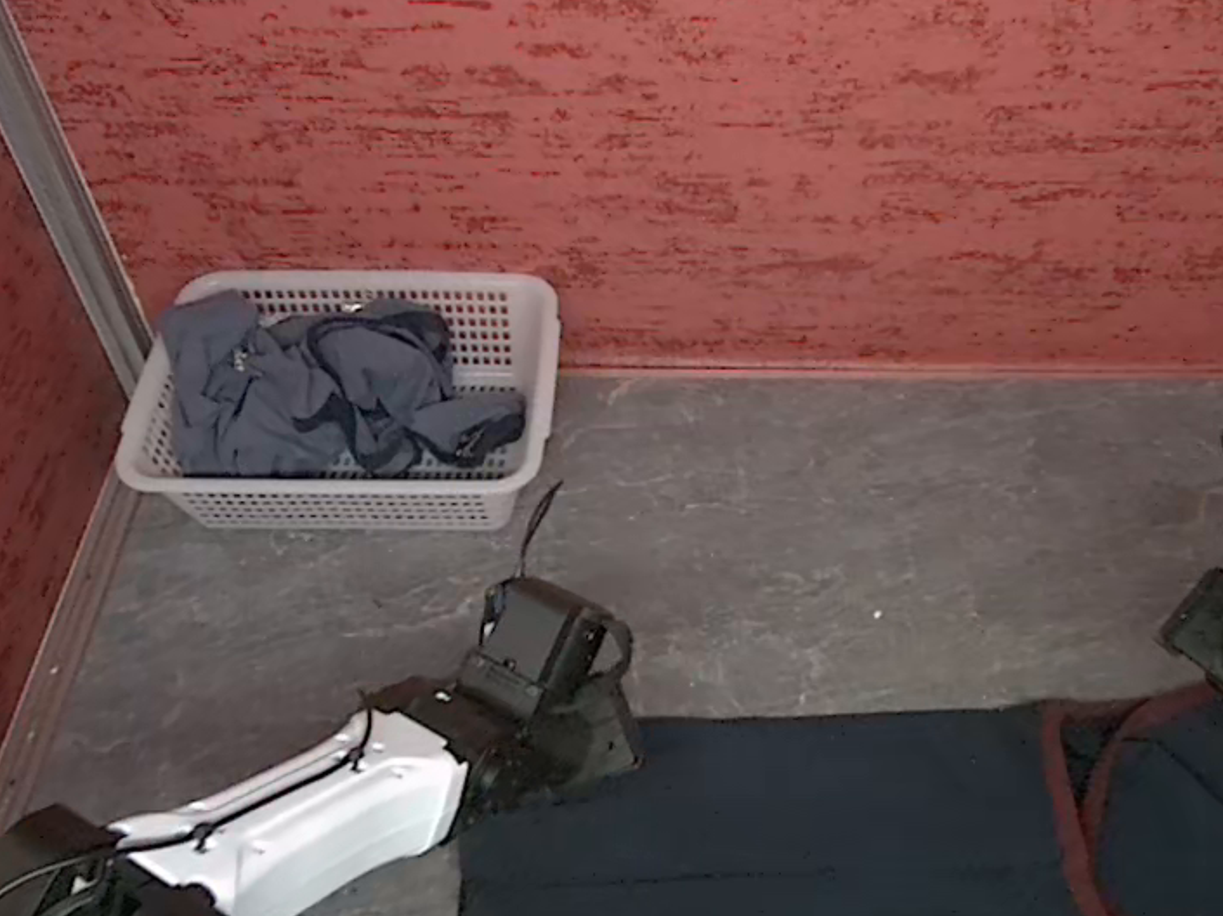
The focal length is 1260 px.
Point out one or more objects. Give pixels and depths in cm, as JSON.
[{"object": "navy tank top red trim", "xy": [1026, 873], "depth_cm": 89.2}, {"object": "grey-blue tank top in basket", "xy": [252, 387], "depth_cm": 111.2}, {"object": "white plastic laundry basket", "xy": [261, 399], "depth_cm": 110.1}]
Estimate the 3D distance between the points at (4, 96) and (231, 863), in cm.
78.5
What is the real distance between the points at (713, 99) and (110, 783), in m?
0.717
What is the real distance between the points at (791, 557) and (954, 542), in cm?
14.9
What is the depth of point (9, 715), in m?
1.043
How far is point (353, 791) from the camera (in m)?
0.567
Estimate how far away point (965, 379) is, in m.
1.268
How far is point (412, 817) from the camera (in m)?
0.605
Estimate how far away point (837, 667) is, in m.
1.037
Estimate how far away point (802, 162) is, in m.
1.077
